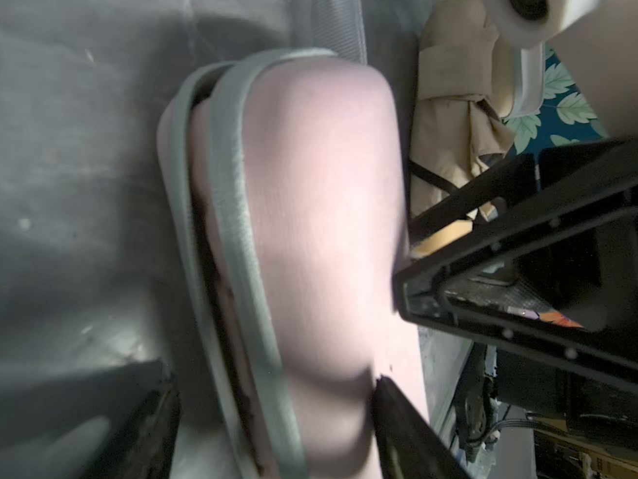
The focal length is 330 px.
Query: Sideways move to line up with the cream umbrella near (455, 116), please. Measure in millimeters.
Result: right by 112 millimeters
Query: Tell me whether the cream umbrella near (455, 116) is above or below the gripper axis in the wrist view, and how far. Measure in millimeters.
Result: up by 43 millimeters
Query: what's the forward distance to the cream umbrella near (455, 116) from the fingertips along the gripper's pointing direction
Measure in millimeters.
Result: 149 millimeters
